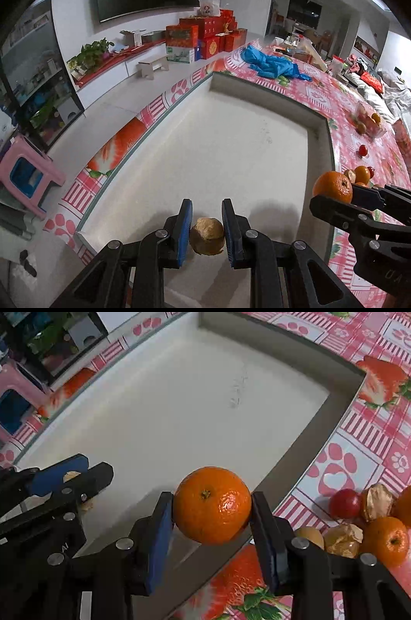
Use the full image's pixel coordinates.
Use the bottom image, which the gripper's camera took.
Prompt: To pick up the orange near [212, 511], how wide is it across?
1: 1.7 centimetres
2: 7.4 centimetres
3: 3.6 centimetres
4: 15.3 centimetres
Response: 3

